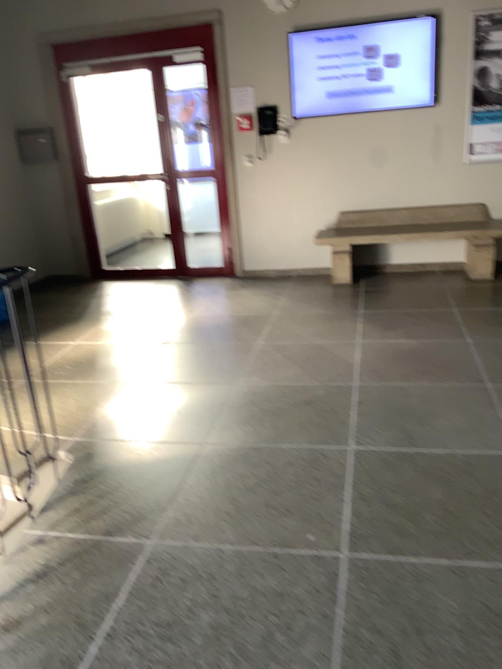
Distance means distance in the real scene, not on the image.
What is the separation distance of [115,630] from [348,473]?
1083mm

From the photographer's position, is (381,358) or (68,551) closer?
(68,551)

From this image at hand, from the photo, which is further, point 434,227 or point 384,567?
point 434,227

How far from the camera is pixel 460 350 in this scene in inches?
136

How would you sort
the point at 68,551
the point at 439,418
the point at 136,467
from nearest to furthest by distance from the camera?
1. the point at 68,551
2. the point at 136,467
3. the point at 439,418

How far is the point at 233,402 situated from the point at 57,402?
3.37 ft

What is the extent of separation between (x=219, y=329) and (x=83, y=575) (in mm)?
2500

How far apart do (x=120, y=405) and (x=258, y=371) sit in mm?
853

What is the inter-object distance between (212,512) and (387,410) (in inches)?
42.9

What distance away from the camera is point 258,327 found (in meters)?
4.20

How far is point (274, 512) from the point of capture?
2.12m

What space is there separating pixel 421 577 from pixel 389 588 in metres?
0.11

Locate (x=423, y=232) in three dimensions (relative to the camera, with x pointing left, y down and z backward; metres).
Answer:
(-1.52, -0.89, -4.92)

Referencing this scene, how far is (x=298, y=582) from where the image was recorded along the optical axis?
1.76 m

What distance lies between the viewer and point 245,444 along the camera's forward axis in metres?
2.62

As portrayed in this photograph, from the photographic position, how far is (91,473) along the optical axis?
97.6 inches

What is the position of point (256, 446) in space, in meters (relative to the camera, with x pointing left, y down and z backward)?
(-0.02, 0.53, -2.59)

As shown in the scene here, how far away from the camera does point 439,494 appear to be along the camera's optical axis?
2125 millimetres

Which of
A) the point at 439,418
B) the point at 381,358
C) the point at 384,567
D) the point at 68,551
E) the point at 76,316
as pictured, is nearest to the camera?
the point at 384,567

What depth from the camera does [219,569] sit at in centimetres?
185

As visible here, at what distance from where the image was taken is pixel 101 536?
2.07 meters

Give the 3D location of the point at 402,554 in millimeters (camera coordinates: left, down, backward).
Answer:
(-499, 734, -1839)
